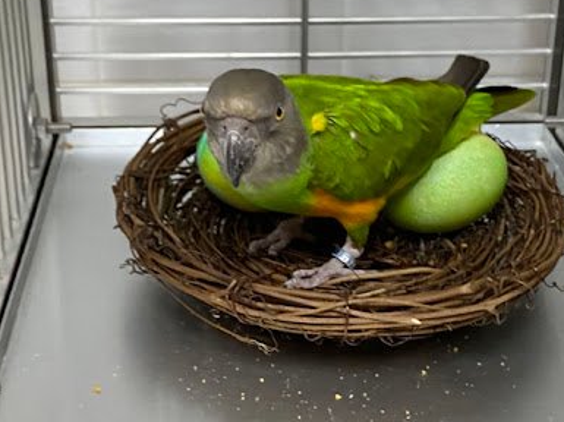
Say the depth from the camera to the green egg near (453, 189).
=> 98 cm
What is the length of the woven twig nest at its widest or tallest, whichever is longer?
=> 25 cm
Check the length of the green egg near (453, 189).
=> 8 cm
